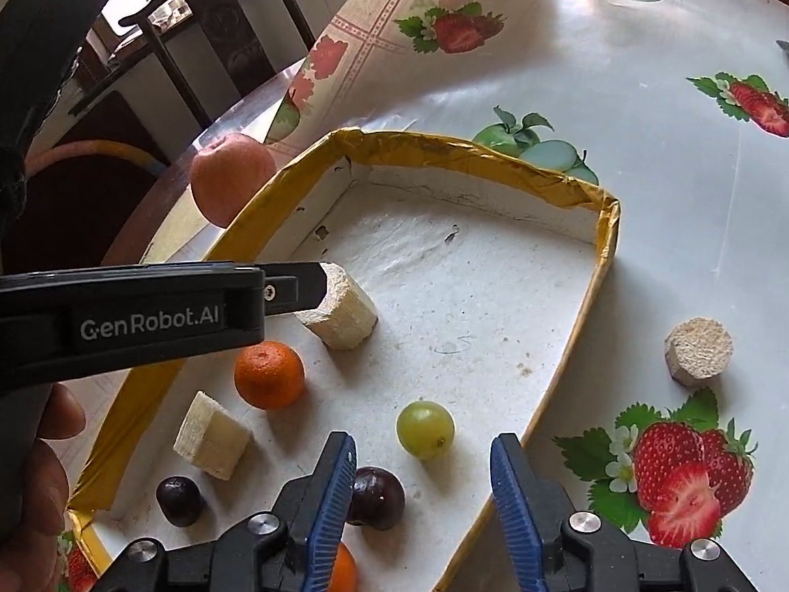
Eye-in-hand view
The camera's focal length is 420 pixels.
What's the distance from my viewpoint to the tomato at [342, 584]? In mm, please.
The tomato at [342, 584] sits about 142 mm away.
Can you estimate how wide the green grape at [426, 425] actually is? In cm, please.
It measures about 2.4 cm.
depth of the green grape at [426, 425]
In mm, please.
It's 165 mm away.
